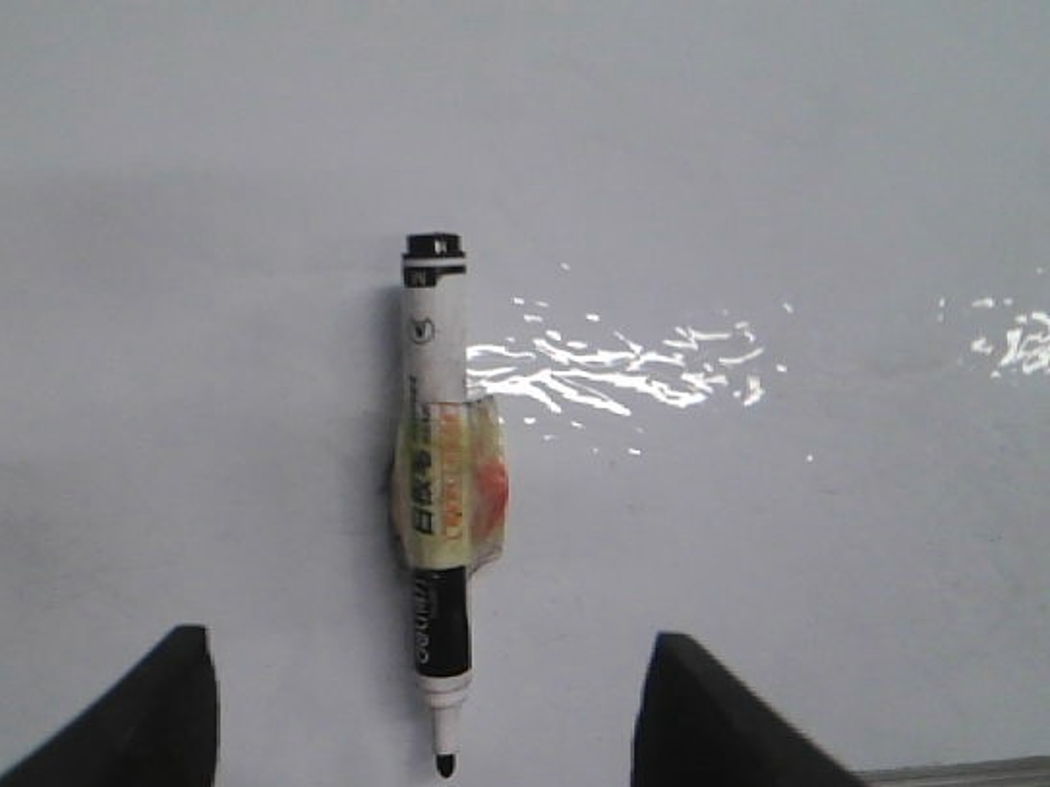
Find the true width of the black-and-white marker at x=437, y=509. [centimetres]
1.4 cm.
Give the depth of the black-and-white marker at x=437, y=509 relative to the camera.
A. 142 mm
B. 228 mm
B
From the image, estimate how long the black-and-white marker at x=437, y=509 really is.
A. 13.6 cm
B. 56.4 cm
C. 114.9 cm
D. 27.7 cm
A
